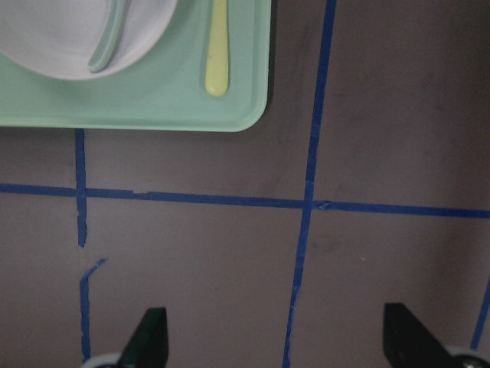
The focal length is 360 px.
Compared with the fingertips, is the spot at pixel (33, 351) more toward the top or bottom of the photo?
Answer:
bottom
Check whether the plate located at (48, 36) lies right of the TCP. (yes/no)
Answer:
no
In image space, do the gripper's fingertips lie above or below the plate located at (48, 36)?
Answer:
below
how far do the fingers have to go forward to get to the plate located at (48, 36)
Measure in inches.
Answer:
7.6 inches
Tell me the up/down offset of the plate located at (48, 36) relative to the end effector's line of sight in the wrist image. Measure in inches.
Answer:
up by 7.1 inches
